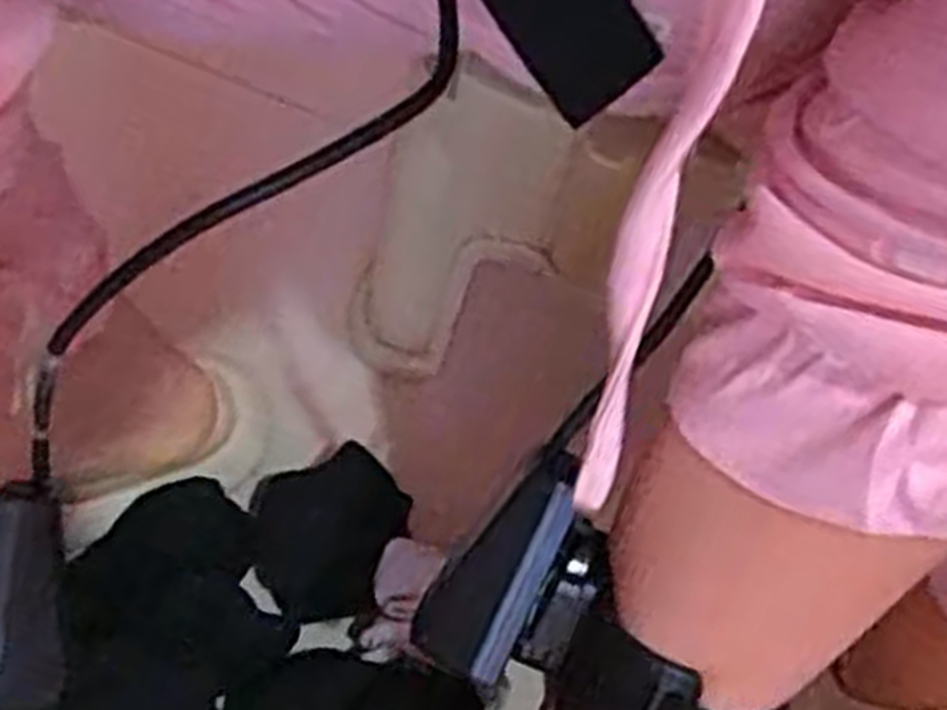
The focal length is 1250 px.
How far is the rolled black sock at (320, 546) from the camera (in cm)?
63.5
